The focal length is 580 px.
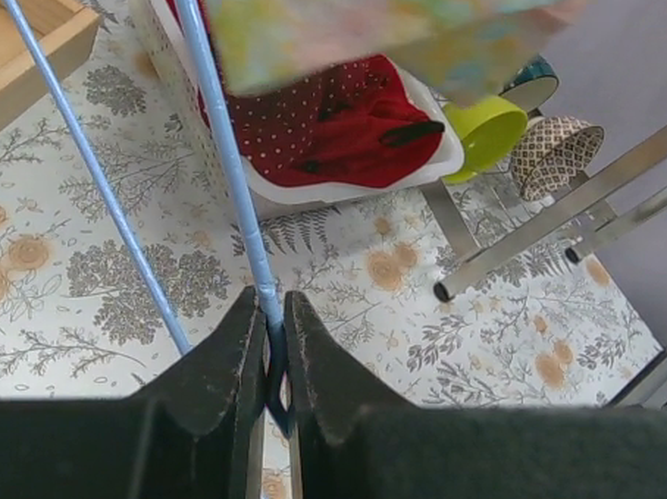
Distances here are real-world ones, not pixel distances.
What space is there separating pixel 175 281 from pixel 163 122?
169mm

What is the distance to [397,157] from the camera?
0.487m

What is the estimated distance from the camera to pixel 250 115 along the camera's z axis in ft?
1.378

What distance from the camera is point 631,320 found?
0.786 m

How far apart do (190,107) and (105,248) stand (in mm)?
153

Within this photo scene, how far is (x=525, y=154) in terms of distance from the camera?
0.685 meters

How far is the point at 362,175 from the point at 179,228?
0.532 feet

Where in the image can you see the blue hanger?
(215,126)

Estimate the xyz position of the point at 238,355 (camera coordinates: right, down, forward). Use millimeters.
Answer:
(-16, 18, 98)

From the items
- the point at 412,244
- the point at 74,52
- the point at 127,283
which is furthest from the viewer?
the point at 412,244

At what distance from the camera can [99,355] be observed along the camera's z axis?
0.401 metres

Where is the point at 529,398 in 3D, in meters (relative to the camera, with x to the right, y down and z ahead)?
(0.199, 0.152, 0.611)

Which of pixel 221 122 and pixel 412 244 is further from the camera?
pixel 412 244

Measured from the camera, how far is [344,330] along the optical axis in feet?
1.732

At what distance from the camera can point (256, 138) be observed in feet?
1.382

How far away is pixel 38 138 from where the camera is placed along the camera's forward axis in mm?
459

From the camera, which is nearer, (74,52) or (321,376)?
(321,376)

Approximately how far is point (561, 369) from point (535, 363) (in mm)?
41
